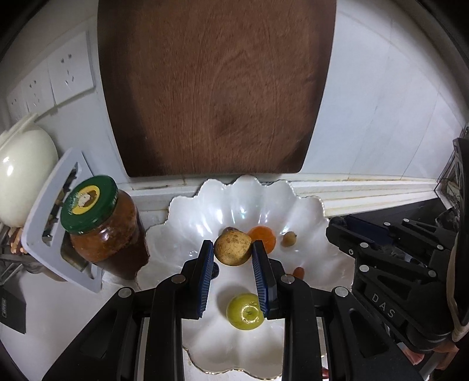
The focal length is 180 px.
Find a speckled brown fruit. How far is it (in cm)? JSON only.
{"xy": [232, 248], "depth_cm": 11.5}
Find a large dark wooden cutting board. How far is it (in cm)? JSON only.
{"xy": [217, 88], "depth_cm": 16.7}
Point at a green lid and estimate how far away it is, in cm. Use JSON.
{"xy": [91, 204], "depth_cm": 14.4}
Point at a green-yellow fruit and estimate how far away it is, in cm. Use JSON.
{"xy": [245, 312], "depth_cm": 16.8}
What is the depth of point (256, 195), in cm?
29.6
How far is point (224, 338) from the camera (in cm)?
17.2
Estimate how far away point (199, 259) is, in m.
0.095
